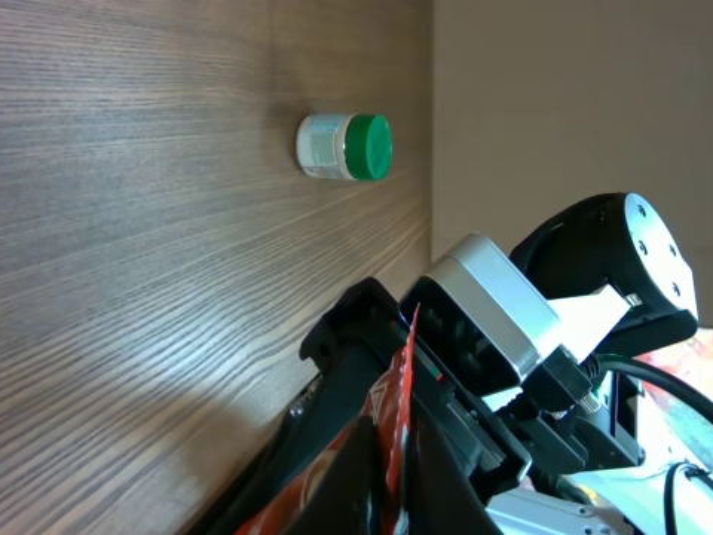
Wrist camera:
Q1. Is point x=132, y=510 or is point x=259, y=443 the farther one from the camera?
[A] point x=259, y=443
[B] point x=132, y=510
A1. [A] point x=259, y=443

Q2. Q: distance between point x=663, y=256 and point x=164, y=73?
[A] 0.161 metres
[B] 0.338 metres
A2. [B] 0.338 metres

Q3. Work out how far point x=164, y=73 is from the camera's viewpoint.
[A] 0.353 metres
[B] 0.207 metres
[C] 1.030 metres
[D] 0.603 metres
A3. [A] 0.353 metres

